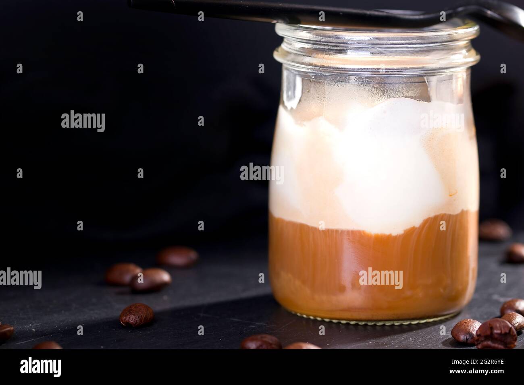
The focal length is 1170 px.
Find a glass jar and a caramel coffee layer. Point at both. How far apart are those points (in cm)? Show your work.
Glass jar: pixel (375, 172), depth ≈ 31.3 cm
Caramel coffee layer: pixel (356, 252), depth ≈ 31.8 cm
Gap in the image plane ≈ 2.2 cm
Depth gap = 31.8 - 31.3 = 0.5 cm
Straight-line distance = √(gap in the image plane² + depth gap²) = √(2.2² + 0.5²) = 2.3 cm
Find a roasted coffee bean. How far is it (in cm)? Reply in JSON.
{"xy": [150, 280], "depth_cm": 35.4}
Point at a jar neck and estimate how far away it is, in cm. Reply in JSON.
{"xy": [379, 50], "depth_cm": 31.3}
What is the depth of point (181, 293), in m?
0.356
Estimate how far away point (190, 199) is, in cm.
41.3
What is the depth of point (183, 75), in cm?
39.8
